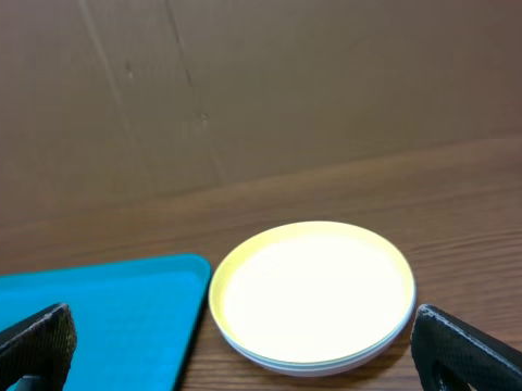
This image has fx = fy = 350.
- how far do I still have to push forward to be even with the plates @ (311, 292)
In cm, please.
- around 19.7 cm
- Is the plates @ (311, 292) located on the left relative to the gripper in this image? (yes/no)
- no
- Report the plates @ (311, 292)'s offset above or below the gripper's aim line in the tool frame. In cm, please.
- 15.5 cm down
